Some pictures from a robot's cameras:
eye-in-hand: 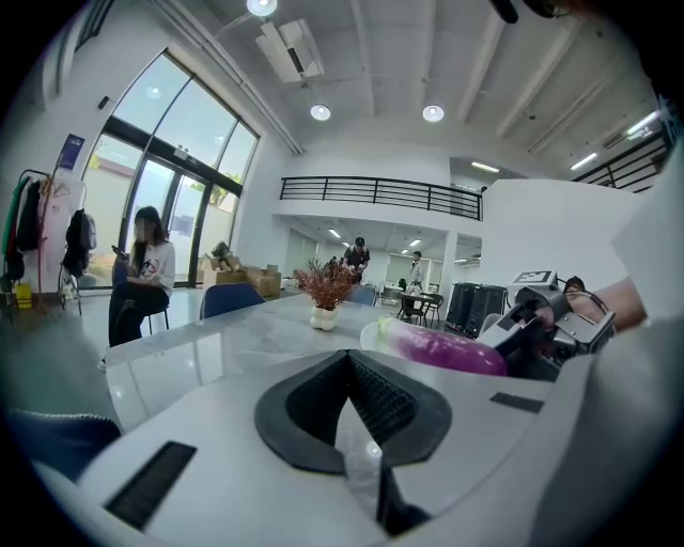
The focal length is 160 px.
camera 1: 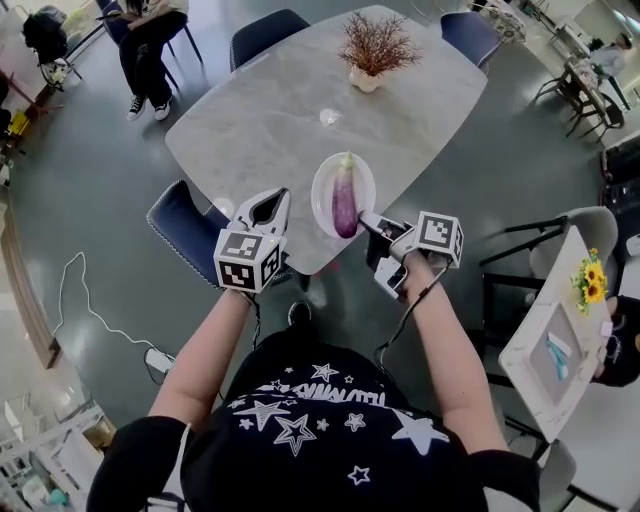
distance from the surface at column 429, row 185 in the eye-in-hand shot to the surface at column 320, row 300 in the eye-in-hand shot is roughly 16 feet
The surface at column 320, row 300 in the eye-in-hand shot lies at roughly 2 feet from the camera.
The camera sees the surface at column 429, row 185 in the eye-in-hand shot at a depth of 13 feet.
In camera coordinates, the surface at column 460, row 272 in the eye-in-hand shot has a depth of 18 feet.
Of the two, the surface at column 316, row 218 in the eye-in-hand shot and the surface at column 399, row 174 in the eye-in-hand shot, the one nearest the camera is the surface at column 399, row 174 in the eye-in-hand shot.
